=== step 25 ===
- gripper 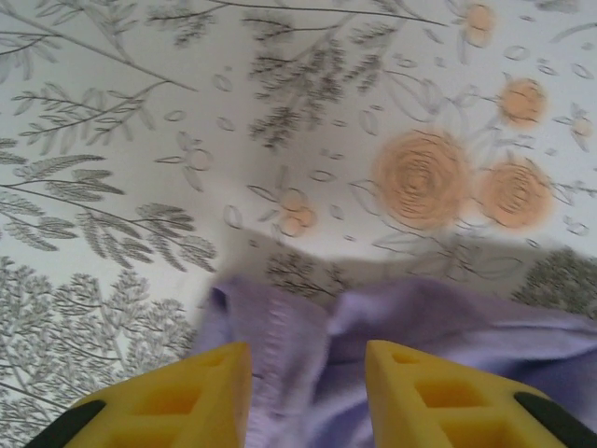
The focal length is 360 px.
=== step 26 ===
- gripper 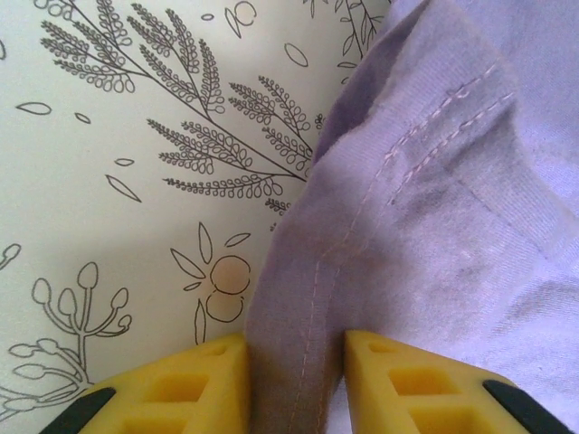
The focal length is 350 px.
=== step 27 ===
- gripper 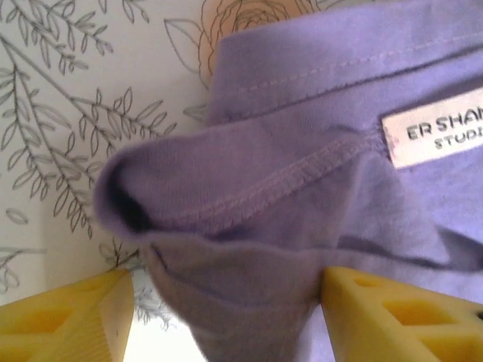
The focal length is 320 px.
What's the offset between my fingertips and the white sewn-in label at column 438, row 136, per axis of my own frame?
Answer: Travel 6 centimetres right, 4 centimetres up and 2 centimetres forward.
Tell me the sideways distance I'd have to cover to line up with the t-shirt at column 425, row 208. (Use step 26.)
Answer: Something like 3 centimetres right.
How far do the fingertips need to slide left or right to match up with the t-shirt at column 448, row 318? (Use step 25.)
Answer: 5 centimetres right.
